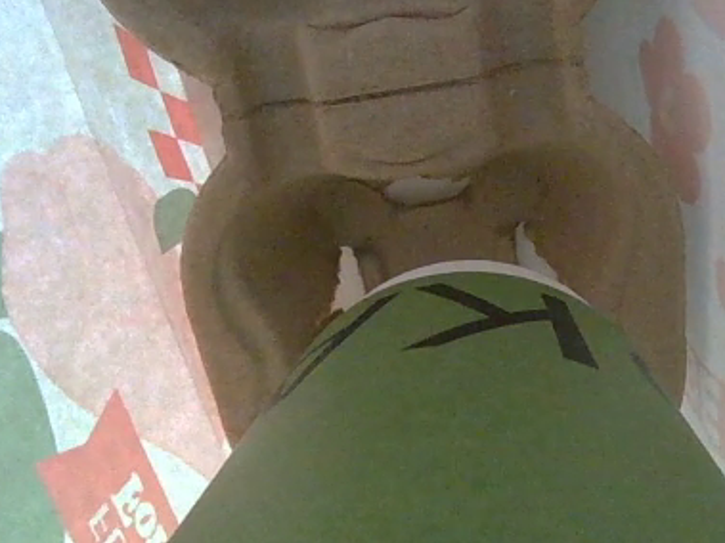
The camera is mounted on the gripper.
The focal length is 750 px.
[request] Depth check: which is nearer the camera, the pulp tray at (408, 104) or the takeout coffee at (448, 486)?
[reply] That would be the takeout coffee.
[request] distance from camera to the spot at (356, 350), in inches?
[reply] Its depth is about 3.8 inches.
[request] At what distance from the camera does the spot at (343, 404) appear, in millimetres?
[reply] About 84 millimetres from the camera.
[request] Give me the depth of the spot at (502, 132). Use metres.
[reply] I'd estimate 0.152 metres.
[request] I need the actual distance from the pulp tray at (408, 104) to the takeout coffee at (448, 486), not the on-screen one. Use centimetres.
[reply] Looks like 10.0 centimetres.
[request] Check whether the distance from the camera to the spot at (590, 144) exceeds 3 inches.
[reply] Yes
